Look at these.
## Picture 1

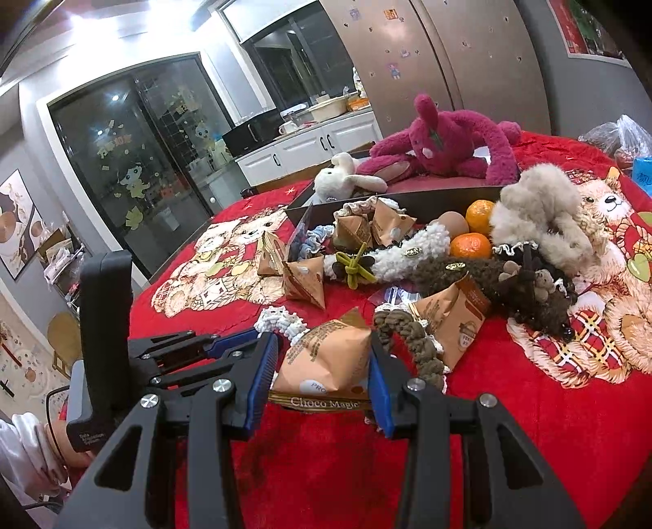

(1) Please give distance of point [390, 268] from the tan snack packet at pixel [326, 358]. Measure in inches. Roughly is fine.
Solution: 5
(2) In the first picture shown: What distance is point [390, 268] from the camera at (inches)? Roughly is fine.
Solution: 8
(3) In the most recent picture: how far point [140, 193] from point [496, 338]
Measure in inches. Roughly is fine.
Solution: 78
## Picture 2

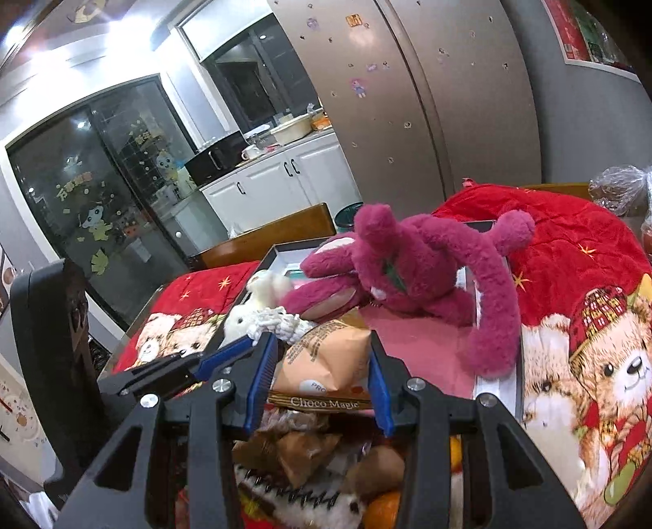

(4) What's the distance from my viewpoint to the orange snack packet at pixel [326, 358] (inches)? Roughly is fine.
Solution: 4
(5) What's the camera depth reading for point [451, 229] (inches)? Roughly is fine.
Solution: 6
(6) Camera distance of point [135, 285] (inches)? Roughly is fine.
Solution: 58
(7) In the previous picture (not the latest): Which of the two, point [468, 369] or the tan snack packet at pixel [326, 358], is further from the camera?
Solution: point [468, 369]
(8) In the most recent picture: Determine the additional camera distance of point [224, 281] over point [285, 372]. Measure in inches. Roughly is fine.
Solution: 14
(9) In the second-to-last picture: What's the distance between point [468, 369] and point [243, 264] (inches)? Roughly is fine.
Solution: 13
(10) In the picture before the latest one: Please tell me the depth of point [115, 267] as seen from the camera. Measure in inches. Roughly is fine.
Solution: 3
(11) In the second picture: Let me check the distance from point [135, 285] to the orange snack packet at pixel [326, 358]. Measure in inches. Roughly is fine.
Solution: 75
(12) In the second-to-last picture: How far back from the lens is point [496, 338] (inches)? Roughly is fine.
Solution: 5
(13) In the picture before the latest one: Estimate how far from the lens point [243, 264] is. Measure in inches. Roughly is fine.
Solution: 14
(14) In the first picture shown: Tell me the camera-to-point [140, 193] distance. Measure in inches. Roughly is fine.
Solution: 55
